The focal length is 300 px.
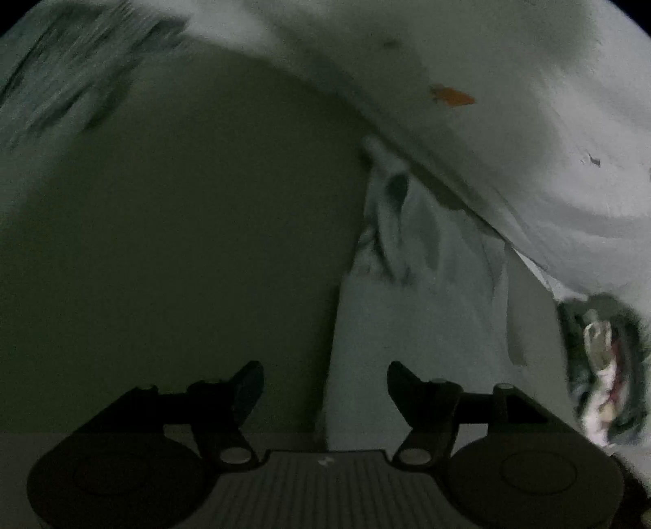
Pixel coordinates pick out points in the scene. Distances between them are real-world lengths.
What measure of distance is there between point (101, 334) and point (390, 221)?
0.917 feet

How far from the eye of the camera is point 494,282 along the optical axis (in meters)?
0.381

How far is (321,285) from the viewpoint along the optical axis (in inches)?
9.51

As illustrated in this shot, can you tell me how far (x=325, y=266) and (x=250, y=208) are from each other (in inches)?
3.21

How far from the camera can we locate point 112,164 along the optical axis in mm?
176

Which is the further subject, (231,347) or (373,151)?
(373,151)

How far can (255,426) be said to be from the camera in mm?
164

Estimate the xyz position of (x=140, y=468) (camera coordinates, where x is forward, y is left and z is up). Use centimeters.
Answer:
(4.7, 4.5, -4.0)

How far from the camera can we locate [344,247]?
27.7cm

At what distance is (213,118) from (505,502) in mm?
361

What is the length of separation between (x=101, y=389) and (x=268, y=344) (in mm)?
114

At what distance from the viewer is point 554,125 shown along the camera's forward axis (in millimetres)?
289

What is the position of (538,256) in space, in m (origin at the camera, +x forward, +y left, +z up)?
(0.540, -0.432, 0.080)

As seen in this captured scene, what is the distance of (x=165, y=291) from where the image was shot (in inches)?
6.66

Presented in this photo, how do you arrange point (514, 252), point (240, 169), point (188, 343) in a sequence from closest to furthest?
point (188, 343) → point (240, 169) → point (514, 252)

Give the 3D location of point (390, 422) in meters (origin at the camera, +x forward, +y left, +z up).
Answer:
(0.205, -0.038, -0.096)

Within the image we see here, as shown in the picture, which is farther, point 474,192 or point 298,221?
point 474,192

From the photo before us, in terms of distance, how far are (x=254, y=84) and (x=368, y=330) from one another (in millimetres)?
366

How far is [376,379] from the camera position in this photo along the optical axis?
0.705ft

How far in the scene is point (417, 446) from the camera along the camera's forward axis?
63 millimetres

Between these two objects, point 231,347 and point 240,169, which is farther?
point 240,169

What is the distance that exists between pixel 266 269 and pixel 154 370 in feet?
0.365

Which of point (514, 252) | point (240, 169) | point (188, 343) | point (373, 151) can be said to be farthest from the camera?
point (514, 252)
